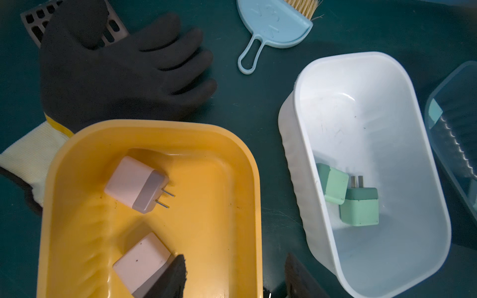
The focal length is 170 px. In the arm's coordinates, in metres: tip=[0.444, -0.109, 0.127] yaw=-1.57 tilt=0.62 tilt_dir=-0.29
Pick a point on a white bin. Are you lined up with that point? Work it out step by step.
White bin: pixel (289, 144)
Spot straight below the gripper: (217, 215)
Gap right in the image ≈ 0.080 m
Gap up in the image ≈ 0.078 m
Image right, in the arm's axes = (cos(yaw), sin(yaw)) = (cos(-1.57), sin(-1.57)) = (0.001, -1.000)
Image up, in the arm's axes = (-sin(yaw), cos(yaw)) = (1.000, 0.001)
Move = gap right × image right + gap up × image up = 0.080 × (0.001, -1.000) + 0.078 × (1.000, 0.001) = (0.078, -0.080) m
Target = tip + move = (0.444, -0.109) + (0.078, -0.080) = (0.522, -0.189) m
Distance to move = √(0.078² + (-0.080)²) = 0.112 m
Lined up (within 0.02 m)? 0.112 ≥ 0.02, so no
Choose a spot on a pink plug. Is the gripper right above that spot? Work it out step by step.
Pink plug: pixel (142, 261)
Spot straight below the gripper: (217, 215)
Gap right in the image ≈ -0.074 m
Gap up in the image ≈ -0.032 m
Image right, in the arm's axes = (cos(yaw), sin(yaw)) = (cos(-1.57), sin(-1.57)) = (0.001, -1.000)
Image up, in the arm's axes = (-sin(yaw), cos(yaw)) = (1.000, 0.001)
Move = gap right × image right + gap up × image up = -0.074 × (0.001, -1.000) + (-0.032) × (1.000, 0.001) = (-0.032, 0.074) m
Target = tip + move = (0.444, -0.109) + (-0.032, 0.074) = (0.412, -0.035) m
Distance to move = √((-0.032)² + 0.074²) = 0.081 m
Lined up (within 0.02 m)? 0.081 ≥ 0.02, so no
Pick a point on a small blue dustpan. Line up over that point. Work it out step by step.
Small blue dustpan: pixel (273, 25)
Spot straight below the gripper: (217, 215)
Gap right in the image ≈ 0.075 m
Gap up in the image ≈ 0.240 m
Image right, in the arm's axes = (cos(yaw), sin(yaw)) = (cos(-1.57), sin(-1.57)) = (0.001, -1.000)
Image up, in the arm's axes = (-sin(yaw), cos(yaw)) = (1.000, 0.001)
Move = gap right × image right + gap up × image up = 0.075 × (0.001, -1.000) + 0.240 × (1.000, 0.001) = (0.240, -0.075) m
Target = tip + move = (0.444, -0.109) + (0.240, -0.075) = (0.684, -0.184) m
Distance to move = √(0.240² + (-0.075)²) = 0.251 m
Lined up to begin with (within 0.02 m)? 0.251 ≥ 0.02, so no
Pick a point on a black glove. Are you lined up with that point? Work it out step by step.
Black glove: pixel (116, 66)
Spot straight below the gripper: (217, 215)
Gap right in the image ≈ -0.105 m
Gap up in the image ≈ 0.143 m
Image right, in the arm's axes = (cos(yaw), sin(yaw)) = (cos(-1.57), sin(-1.57)) = (0.001, -1.000)
Image up, in the arm's axes = (-sin(yaw), cos(yaw)) = (1.000, 0.001)
Move = gap right × image right + gap up × image up = -0.105 × (0.001, -1.000) + 0.143 × (1.000, 0.001) = (0.143, 0.105) m
Target = tip + move = (0.444, -0.109) + (0.143, 0.105) = (0.587, -0.004) m
Distance to move = √(0.143² + 0.105²) = 0.177 m
Lined up (within 0.02 m)? 0.177 ≥ 0.02, so no
